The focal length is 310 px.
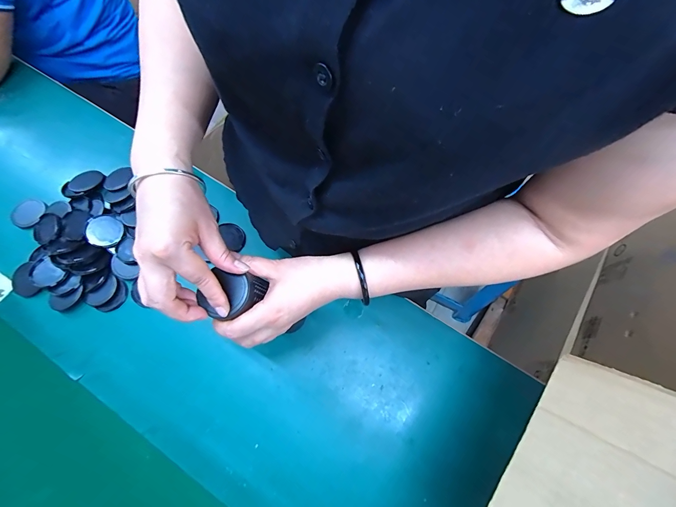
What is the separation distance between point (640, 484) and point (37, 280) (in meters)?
0.696

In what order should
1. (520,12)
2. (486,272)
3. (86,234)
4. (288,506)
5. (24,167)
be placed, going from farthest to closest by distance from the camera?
(24,167) > (86,234) > (288,506) > (486,272) > (520,12)

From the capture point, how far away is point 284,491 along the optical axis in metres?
0.386

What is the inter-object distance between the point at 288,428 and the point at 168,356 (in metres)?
0.200

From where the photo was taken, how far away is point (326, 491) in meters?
0.389

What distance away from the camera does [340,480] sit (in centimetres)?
39.5

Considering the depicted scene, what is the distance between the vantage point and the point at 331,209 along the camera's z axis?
243 millimetres

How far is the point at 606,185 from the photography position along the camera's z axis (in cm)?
18.7

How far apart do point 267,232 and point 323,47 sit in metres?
0.264

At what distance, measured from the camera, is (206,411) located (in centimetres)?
41.0

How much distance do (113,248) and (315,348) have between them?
1.131 ft

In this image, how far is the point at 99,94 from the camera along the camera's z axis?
2.407ft

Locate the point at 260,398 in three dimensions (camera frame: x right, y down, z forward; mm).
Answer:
(-106, 198, 420)

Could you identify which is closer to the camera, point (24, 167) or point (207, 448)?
point (207, 448)

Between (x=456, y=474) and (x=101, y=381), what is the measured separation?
0.494 metres

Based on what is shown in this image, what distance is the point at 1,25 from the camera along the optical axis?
573 mm

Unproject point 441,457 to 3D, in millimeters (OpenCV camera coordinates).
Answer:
(136, 270, 407)

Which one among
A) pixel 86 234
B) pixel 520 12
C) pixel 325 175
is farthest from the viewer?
pixel 86 234

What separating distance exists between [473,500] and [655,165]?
1.397ft

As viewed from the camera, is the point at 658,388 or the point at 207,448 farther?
the point at 207,448

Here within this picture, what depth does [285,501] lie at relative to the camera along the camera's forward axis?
1.254ft

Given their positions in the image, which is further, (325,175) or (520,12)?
(325,175)

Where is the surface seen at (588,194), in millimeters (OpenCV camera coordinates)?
(161, -38, 197)
